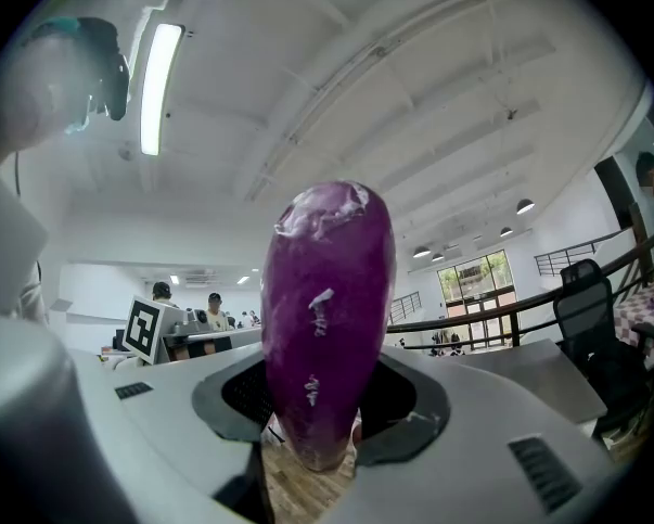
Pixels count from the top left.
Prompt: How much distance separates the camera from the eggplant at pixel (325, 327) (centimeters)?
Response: 6.3 centimetres.

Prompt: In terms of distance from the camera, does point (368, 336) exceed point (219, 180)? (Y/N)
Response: N.

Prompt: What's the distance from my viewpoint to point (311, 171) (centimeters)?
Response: 242.8 centimetres.

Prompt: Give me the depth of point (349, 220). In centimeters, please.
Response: 6.4 centimetres.

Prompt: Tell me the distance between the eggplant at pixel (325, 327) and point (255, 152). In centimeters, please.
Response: 231.5 centimetres.

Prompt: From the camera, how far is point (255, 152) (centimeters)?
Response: 169.4 centimetres.

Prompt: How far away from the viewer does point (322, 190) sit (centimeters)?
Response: 7.0 centimetres.

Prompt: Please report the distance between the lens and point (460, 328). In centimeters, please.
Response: 535.0 centimetres.

